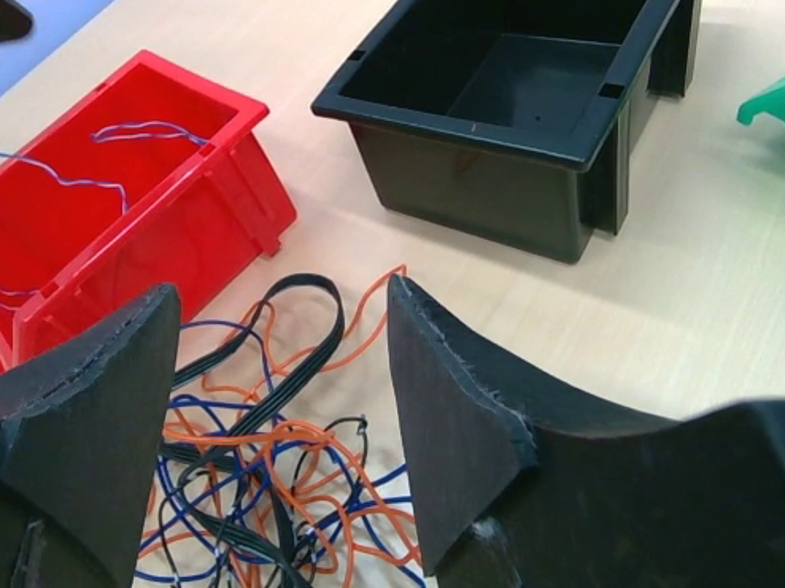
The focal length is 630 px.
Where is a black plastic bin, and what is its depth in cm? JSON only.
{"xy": [496, 97], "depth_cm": 34.6}
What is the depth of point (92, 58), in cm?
56.3
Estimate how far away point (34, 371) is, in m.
0.091
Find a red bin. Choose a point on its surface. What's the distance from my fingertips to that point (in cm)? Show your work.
Where the fingertips would meet: at (281, 295), depth ≈ 14.9 cm
Red bin: at (210, 208), depth ≈ 29.2 cm
Ahead = object depth - fingertip depth = 29.2 - 14.9 = 14.3 cm
Right of the fingertips ≈ -3.8 cm
Down from the fingertips ≈ -2.2 cm
Straight-line distance = √(ahead² + right² + down²) = √(14.3² + (-3.8)² + (-2.2)²) = 15.0 cm
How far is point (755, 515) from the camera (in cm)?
3.3
